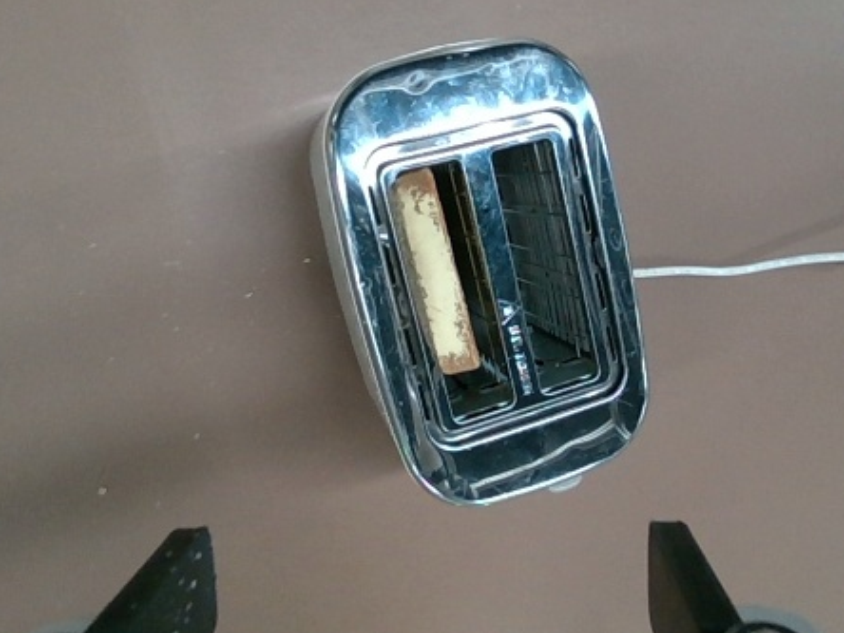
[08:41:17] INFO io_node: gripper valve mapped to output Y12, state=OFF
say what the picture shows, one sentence A top-down view of a shiny metal toaster on a brownish surface, with a slice of bread in the left slot, the right slot empty, and two dark gripper fingers at the bottom edge.
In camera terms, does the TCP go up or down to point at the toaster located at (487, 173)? up
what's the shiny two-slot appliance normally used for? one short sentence It's used to brown slices of bread with heat.
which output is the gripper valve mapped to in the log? Output Y12
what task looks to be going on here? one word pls Toasting
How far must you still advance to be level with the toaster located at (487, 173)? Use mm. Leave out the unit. 235
